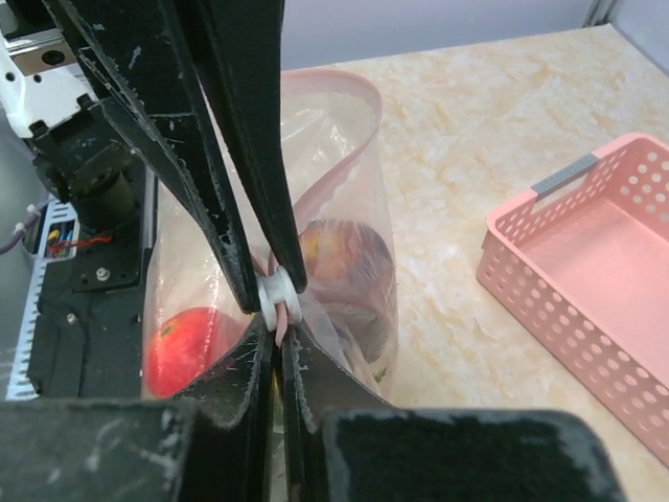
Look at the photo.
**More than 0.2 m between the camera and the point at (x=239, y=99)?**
No.

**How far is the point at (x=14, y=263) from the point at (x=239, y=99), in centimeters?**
50.2 cm.

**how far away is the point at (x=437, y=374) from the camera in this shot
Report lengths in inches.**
16.0 in.

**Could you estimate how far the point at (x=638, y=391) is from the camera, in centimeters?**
35.1 cm.

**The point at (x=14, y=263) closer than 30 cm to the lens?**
No.

